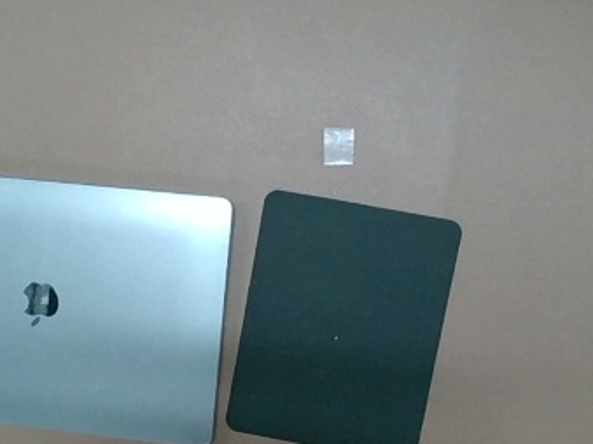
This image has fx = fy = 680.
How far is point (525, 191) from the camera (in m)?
0.545
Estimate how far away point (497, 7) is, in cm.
53.4
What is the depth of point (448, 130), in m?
0.545
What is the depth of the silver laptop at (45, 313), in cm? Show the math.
Real size: about 20.7 cm
Opposite edges: (35, 425), (57, 183)
Size in pixels = sqrt((57 - 35)^2 + (425 - 183)^2) = 243 px
Depth = focal length * real size / size in pixels = 680 * 20.7 / 243 = 57.9 cm
